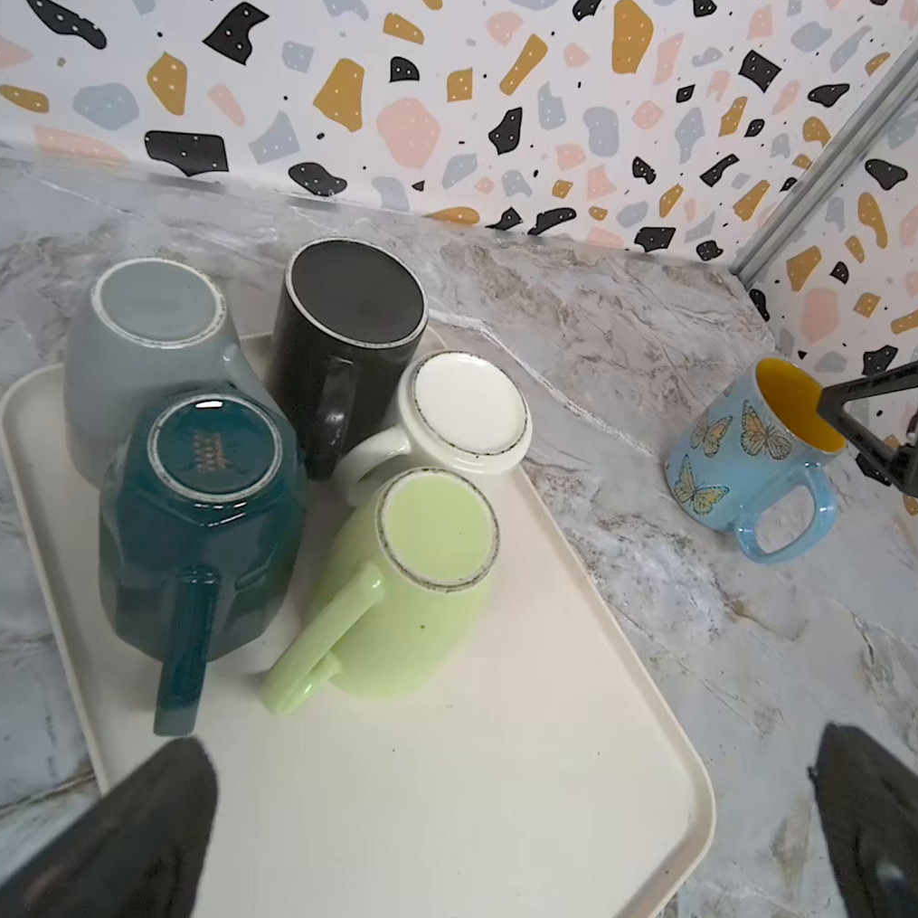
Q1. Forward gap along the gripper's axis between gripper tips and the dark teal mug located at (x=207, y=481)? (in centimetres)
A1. Approx. 12.6 cm.

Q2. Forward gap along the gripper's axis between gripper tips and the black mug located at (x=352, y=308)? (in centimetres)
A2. Approx. 24.9 cm.

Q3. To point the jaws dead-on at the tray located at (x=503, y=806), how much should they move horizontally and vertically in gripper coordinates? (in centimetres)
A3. It's 0.8 cm left and 21.6 cm down in the gripper's frame.

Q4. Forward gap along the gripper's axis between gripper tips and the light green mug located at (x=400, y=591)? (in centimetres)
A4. Approx. 13.1 cm.

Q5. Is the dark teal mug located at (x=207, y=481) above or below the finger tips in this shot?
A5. The dark teal mug located at (x=207, y=481) appears above the finger tips in the shot.

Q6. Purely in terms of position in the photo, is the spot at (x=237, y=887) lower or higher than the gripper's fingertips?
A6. In the photo, the spot at (x=237, y=887) appears lower than the gripper's fingertips.

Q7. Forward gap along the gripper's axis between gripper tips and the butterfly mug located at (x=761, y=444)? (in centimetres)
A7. Approx. 30.9 cm.

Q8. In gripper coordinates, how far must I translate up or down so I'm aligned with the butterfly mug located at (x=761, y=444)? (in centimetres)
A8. It's 11.8 cm down.

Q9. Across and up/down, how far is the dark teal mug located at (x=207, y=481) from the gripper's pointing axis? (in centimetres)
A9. You'd move 11.3 cm left and 3.1 cm down.

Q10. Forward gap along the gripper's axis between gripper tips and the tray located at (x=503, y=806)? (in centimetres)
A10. Approx. 13.1 cm.

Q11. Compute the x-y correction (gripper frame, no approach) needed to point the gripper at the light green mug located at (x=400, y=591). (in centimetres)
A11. It's 4.9 cm left and 8.4 cm down.

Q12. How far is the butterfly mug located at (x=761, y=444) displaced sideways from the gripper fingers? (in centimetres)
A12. Approximately 16.9 cm right.

